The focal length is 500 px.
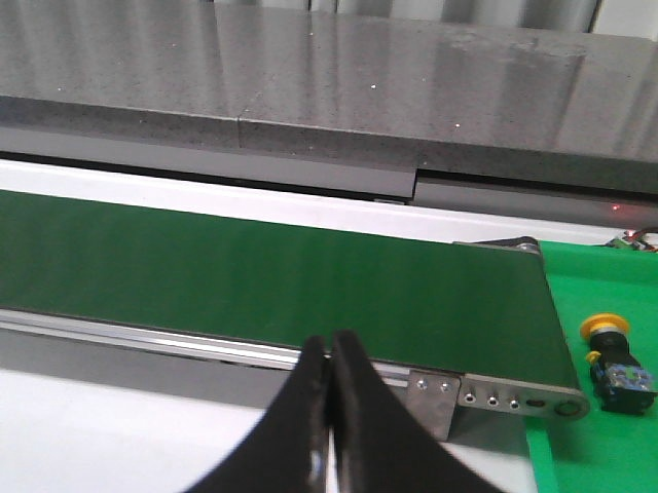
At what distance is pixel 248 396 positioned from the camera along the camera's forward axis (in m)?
0.400

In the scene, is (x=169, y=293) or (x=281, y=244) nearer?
(x=169, y=293)

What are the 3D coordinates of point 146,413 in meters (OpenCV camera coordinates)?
(-0.135, 0.134, 0.383)

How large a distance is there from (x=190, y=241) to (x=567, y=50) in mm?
795

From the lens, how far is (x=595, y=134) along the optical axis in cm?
60.4

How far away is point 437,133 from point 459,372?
1.092ft

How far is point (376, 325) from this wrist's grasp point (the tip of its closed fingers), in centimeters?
25.7

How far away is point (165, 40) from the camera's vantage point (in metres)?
0.854

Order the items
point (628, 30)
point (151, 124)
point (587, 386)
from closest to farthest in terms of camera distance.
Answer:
point (587, 386)
point (151, 124)
point (628, 30)

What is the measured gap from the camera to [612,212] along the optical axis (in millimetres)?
611

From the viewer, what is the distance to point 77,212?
475 millimetres

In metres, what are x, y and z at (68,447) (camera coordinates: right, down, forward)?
(-0.180, 0.149, 0.358)

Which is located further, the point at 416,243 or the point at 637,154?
the point at 637,154

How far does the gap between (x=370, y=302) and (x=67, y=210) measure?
0.298 m

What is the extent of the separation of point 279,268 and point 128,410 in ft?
0.510

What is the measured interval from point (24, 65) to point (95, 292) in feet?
1.656

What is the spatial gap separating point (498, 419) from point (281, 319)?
0.184 m

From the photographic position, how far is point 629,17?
100.9 cm

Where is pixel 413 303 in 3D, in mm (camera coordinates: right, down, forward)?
(68, 53, 390)

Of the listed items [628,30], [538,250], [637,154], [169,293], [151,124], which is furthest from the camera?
[628,30]

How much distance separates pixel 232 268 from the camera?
1.366 feet

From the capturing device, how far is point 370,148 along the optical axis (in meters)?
0.593

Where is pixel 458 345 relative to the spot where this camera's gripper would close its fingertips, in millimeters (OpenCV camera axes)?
(90, 46, 239)

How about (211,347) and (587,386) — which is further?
(587,386)

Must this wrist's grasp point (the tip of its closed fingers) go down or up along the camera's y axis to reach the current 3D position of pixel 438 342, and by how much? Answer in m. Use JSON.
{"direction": "down", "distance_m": 0.044}

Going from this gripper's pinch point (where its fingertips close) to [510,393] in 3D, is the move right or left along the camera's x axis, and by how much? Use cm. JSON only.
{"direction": "right", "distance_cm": 11.7}

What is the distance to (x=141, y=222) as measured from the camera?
464mm
